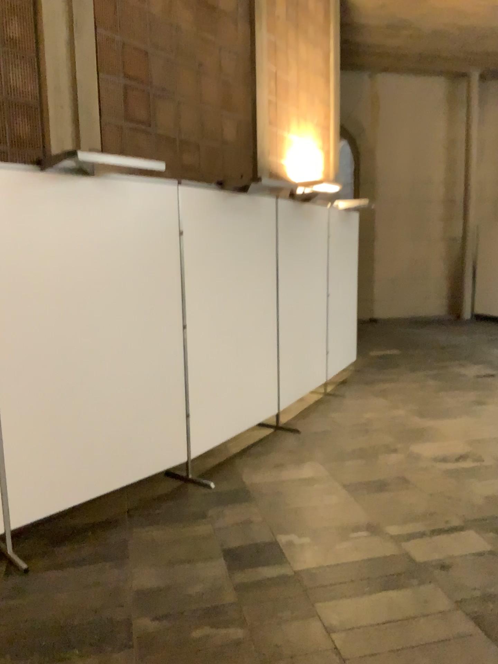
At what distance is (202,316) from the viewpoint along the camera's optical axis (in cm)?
376

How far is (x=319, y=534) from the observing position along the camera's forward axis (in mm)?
2984

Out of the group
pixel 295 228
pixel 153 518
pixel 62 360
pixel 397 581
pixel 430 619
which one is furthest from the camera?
pixel 295 228

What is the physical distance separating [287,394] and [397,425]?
965 mm

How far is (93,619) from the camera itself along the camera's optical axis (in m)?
2.33

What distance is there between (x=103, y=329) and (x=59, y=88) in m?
1.36

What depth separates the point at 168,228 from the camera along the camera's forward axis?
3.43m

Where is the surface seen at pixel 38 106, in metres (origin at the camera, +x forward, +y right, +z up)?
(2.98, -1.13, 1.20)

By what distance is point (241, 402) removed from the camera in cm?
428

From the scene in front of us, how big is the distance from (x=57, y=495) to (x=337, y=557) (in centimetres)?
153

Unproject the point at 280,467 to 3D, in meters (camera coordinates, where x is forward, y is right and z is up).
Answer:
(3.90, 0.21, -0.96)

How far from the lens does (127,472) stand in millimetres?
3354

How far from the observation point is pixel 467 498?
133 inches

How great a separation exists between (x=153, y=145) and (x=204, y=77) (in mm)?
831

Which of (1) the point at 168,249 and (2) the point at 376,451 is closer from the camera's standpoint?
(1) the point at 168,249

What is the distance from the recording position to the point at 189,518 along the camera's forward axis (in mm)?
3189

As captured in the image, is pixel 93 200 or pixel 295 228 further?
pixel 295 228

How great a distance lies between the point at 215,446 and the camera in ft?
13.1

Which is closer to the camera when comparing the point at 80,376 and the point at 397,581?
the point at 397,581

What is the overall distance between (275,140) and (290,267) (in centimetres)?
110

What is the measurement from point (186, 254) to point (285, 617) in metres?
2.18

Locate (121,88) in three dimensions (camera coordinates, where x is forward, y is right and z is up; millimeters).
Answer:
(3453, -796, 1503)

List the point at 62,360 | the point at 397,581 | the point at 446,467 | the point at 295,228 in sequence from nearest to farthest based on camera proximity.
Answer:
the point at 397,581
the point at 62,360
the point at 446,467
the point at 295,228
